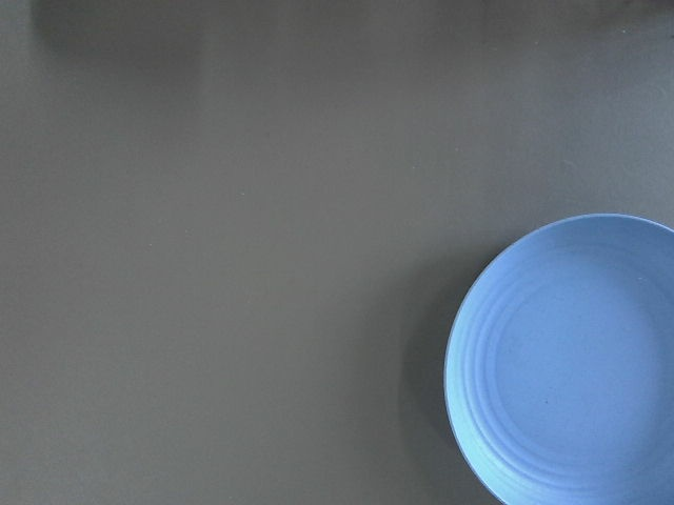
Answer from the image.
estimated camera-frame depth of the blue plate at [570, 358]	36 cm
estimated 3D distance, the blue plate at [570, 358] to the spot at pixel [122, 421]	33 cm
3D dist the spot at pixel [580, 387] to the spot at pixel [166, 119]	36 cm
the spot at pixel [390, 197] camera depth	36 cm
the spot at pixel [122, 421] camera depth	35 cm
